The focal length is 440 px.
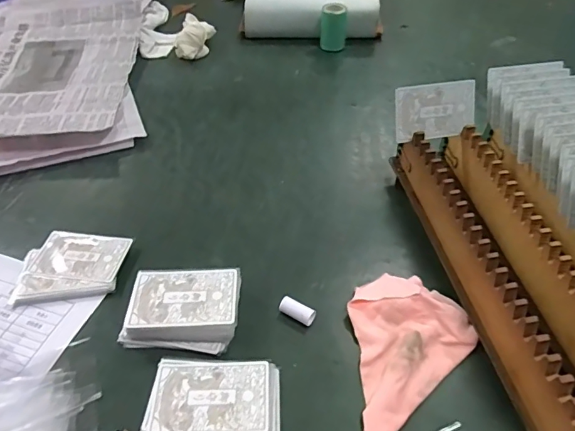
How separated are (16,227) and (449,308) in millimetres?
430

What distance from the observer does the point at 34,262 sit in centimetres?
42.4

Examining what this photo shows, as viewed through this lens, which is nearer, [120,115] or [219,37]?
[120,115]

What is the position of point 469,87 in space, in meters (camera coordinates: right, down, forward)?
(0.184, -0.129, 0.445)

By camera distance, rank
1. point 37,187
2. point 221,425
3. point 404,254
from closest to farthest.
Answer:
point 221,425 < point 404,254 < point 37,187

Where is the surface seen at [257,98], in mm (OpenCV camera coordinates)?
(-43, -166, 632)

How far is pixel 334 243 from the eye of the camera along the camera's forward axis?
442 mm

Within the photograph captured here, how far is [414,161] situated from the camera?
45.4cm

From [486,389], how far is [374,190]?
0.763ft

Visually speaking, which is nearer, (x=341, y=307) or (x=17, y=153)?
(x=341, y=307)

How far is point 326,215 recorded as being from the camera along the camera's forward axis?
18.49 inches

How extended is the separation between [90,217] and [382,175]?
323mm

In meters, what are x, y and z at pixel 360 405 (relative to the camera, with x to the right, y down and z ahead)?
(0.055, 0.142, 0.332)

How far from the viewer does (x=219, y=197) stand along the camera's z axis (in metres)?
0.492

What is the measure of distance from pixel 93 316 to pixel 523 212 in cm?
38.0

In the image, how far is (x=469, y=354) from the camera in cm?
35.6

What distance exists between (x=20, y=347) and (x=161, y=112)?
34.6 cm

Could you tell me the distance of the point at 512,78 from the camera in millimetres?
451

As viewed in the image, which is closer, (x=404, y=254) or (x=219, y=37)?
(x=404, y=254)

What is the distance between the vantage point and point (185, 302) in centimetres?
36.6

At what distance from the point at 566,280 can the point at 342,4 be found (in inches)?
21.42

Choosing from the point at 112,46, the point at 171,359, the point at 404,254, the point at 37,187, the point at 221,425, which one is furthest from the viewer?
the point at 112,46

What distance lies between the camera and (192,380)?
1.109 feet
